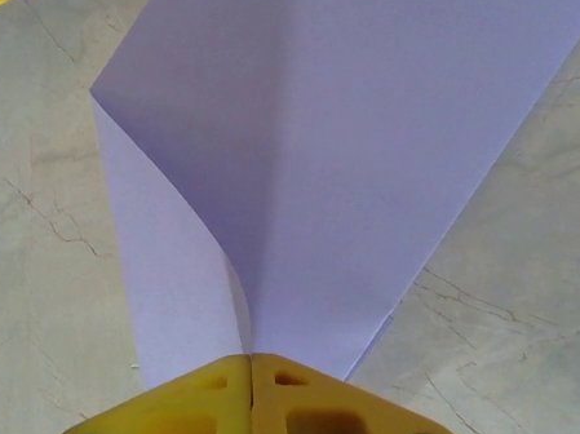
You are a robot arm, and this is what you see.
Q1. Q: Based on the wrist camera image, which vertical direction must the end effector shift to point directly at the paper at (x=353, y=114)?
A1. Up

Q2. The paper at (x=353, y=114) sideways from the fingers: how far, in mm?
A2. Right by 28mm

